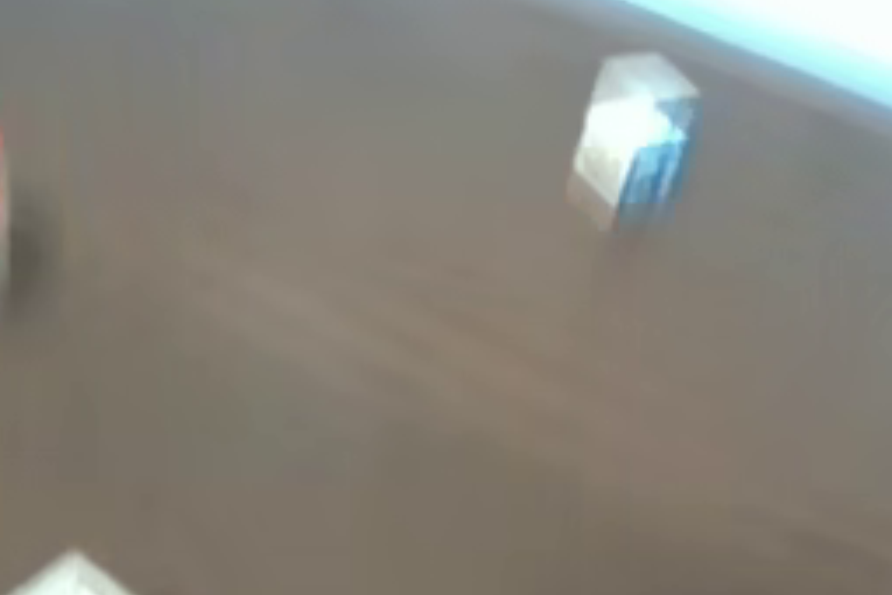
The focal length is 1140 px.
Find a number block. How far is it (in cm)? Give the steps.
Location: (634, 141)
Edge pixels: (586, 128), (684, 155)
Size in pixels = √((684 - 586)² + (155 - 128)²) = 102 px
Physical size ≈ 4.0 cm
Depth = focal length · physical size / size in pixels = 1140 · 4.0 / 102 = 44.7 cm
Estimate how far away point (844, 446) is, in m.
0.387
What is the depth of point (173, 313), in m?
0.353
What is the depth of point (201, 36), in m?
0.471
